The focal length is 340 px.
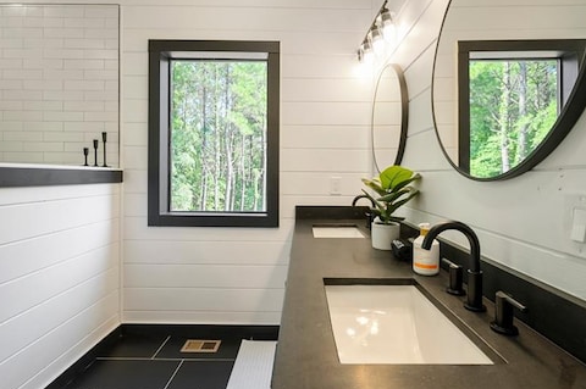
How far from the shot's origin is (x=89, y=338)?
2232 millimetres

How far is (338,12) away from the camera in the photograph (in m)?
2.45

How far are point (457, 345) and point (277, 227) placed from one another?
1.84 meters

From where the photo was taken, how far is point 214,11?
2457mm

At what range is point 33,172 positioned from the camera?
5.44 ft

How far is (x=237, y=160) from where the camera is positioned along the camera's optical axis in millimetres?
2691

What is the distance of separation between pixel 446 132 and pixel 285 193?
148cm

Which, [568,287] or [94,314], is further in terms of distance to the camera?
[94,314]

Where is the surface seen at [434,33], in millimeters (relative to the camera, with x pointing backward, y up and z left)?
(-1320, 656, -574)

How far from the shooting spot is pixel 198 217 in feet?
8.33

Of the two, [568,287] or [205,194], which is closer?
[568,287]

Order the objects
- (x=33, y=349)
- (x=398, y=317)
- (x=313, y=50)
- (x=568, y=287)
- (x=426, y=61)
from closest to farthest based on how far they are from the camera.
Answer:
(x=568, y=287) < (x=398, y=317) < (x=426, y=61) < (x=33, y=349) < (x=313, y=50)

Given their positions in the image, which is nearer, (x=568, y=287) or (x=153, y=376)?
(x=568, y=287)

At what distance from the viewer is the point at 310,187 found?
2.54m

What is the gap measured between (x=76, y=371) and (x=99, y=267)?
1.96 ft

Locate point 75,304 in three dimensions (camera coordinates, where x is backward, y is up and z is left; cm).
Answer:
(-208, -64, 129)

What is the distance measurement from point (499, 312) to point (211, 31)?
2.50 metres

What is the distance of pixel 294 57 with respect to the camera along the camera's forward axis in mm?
2476

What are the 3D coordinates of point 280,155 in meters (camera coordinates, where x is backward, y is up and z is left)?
(-2.51, 0.30, 0.09)

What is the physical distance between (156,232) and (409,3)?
87.1 inches

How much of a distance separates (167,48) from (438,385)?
2633 millimetres

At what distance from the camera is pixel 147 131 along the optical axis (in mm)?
2507

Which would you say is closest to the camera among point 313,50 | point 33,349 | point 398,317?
point 398,317
